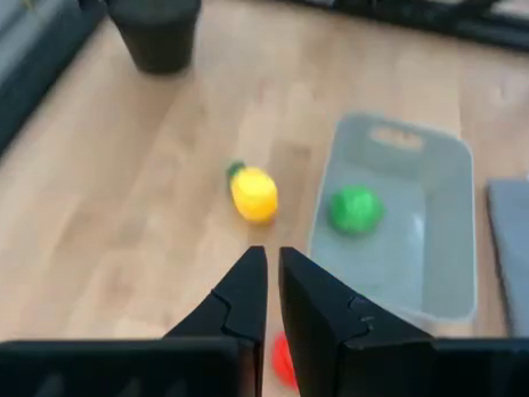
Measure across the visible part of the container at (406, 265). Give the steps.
True size ≈ 15.8 cm
Opposite edges: (316, 202), (475, 241)
Size in pixels = sqrt((475 - 316)^2 + (241 - 202)^2) = 164 px
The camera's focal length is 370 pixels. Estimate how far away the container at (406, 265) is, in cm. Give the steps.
Distance from the camera = focal length * true size / size in pixels = 370 * 15.8 / 164 = 35.6 cm
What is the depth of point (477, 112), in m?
0.507
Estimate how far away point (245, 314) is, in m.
0.066
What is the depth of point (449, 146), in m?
0.382
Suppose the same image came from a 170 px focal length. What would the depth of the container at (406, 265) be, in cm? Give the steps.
Distance from the camera = focal length * true size / size in pixels = 170 * 15.8 / 164 = 16.4 cm
